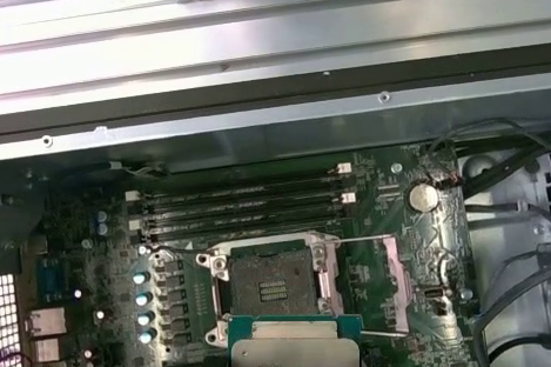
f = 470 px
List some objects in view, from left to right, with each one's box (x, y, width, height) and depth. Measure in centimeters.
1. black memory slot: [145, 193, 192, 33], 33.2 cm
2. black memory slot: [149, 206, 192, 36], 33.0 cm
3. metal CPU socket: [230, 248, 88, 67], 32.6 cm
4. silver round metal device: [409, 184, 30, 29], 32.7 cm

